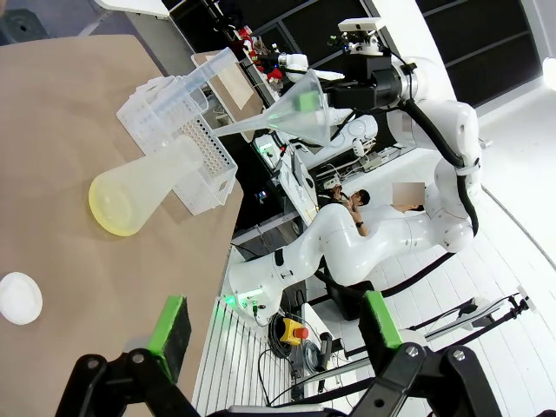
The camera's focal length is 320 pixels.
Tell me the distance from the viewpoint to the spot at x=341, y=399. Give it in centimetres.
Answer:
112.9 cm
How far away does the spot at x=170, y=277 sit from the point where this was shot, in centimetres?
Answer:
49.1 cm
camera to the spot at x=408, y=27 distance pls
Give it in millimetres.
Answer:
3585 mm
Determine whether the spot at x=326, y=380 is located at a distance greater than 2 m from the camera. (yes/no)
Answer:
No
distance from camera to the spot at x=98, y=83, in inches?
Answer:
20.1 in
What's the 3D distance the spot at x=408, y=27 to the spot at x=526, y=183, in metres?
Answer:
2.615 m
